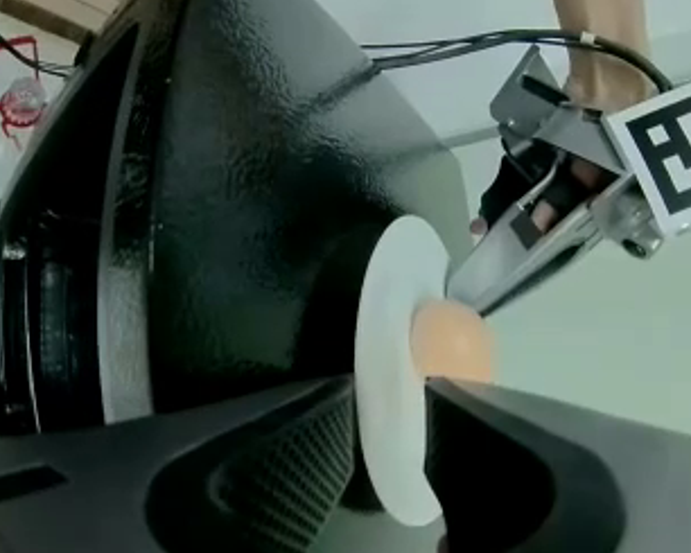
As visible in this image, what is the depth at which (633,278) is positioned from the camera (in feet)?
1.681

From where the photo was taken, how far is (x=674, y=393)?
0.482 m

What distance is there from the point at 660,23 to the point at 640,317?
515 mm

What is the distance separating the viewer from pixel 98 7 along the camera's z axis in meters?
0.796

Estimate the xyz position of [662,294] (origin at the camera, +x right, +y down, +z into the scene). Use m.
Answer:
(0.578, 0.062, 0.483)

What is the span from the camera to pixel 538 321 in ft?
2.040

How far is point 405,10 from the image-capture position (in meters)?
0.547

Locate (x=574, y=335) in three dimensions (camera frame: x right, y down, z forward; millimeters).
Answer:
(439, 131, 586)

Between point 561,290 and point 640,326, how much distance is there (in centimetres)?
17.0

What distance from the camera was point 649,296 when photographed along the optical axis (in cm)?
49.8

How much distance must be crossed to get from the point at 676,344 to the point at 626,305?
127 millimetres

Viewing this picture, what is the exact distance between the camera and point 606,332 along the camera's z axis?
55.1cm

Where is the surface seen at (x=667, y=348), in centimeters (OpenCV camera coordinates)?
(58.9, 16.8, 48.6)

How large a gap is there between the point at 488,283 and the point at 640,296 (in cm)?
54.7

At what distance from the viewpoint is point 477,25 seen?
1.538 feet

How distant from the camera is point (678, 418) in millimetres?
477
